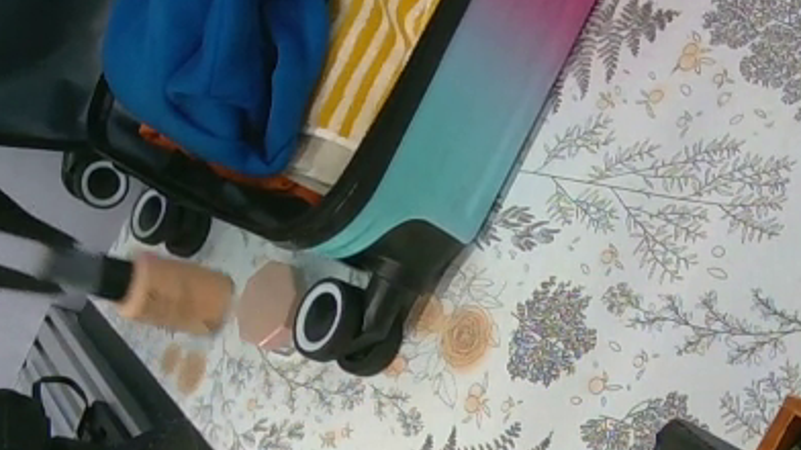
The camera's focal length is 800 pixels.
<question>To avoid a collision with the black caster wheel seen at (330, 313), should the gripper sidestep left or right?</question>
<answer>right</answer>
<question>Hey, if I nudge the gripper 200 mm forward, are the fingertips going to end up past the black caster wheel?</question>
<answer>no</answer>
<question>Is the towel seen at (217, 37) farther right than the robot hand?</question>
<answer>no</answer>
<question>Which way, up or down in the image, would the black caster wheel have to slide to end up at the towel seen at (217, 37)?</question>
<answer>up</answer>
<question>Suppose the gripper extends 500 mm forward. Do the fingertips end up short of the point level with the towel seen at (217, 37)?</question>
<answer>no</answer>
